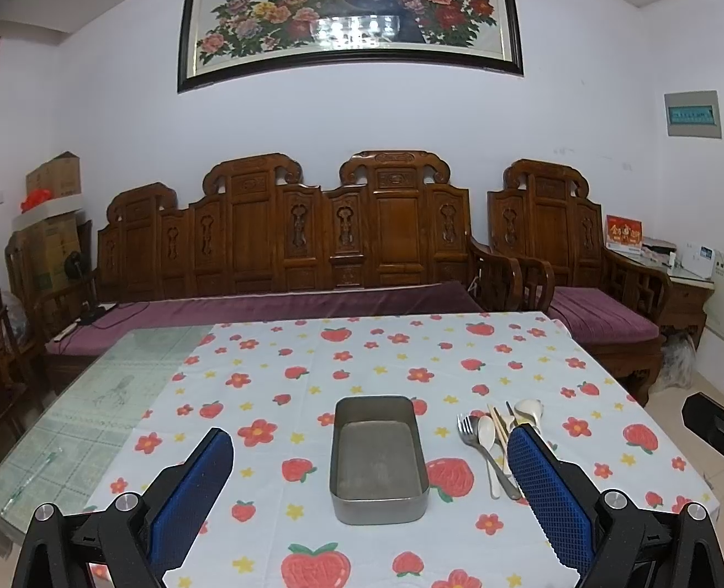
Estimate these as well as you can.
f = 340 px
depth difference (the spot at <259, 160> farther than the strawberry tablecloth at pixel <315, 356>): 77 cm
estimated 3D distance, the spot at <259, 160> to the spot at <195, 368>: 118 cm
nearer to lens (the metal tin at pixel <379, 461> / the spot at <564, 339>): The metal tin at pixel <379, 461>
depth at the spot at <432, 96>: 147 cm
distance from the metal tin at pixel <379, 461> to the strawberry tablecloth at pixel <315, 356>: 36 cm
